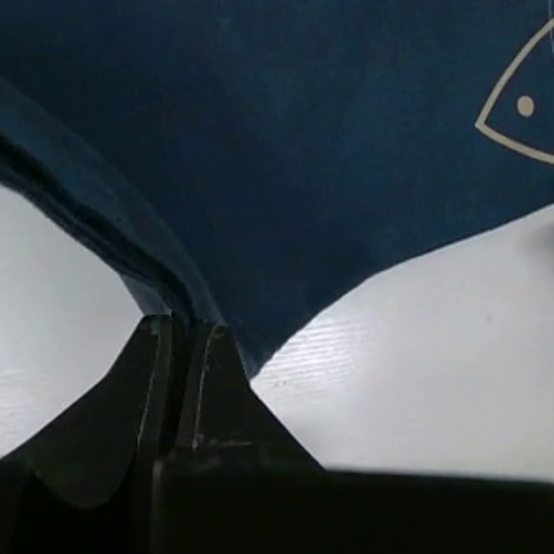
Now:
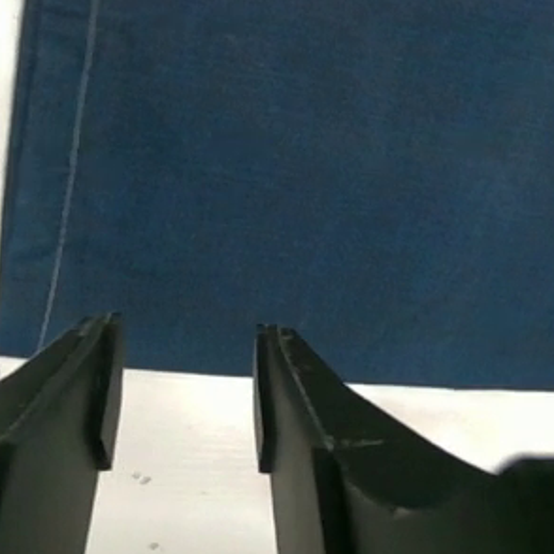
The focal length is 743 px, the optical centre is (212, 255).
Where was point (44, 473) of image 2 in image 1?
on the gripper
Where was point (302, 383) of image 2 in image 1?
on the gripper
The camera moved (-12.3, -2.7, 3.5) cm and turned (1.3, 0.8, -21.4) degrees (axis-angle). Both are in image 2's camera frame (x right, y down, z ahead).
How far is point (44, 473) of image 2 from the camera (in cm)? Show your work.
In image 1: it moves with the camera, so can't triangulate
Depth ≈ 10.0 cm
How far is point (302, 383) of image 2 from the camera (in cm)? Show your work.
In image 1: it moves with the camera, so can't triangulate
Depth ≈ 10.8 cm
